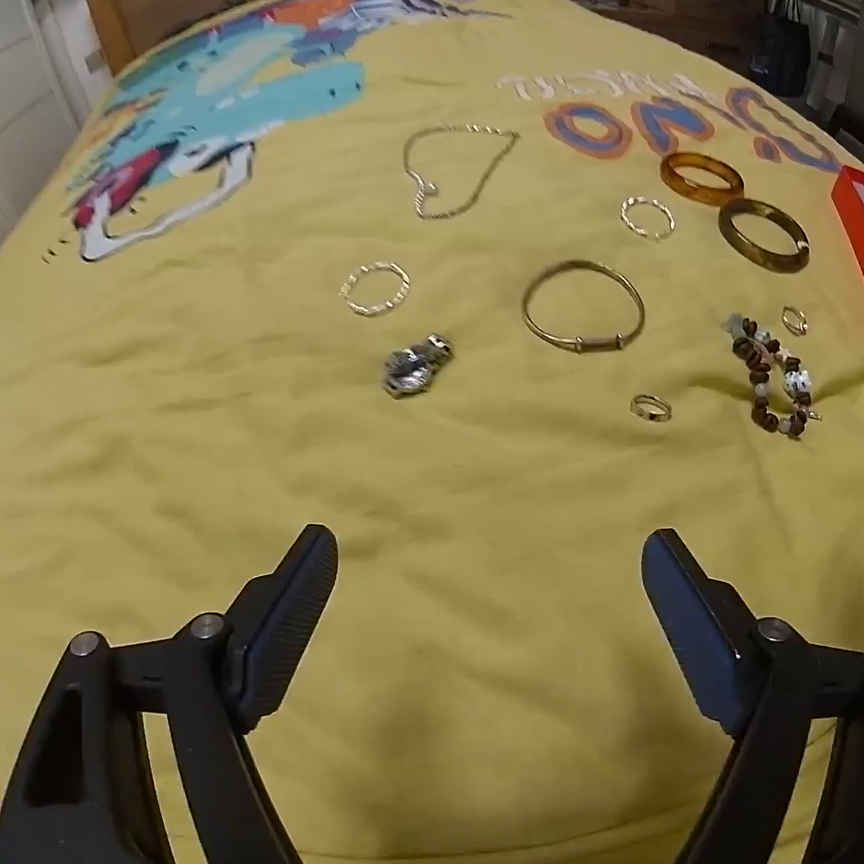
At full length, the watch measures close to 38 millimetres.
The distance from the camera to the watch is 235 millimetres.
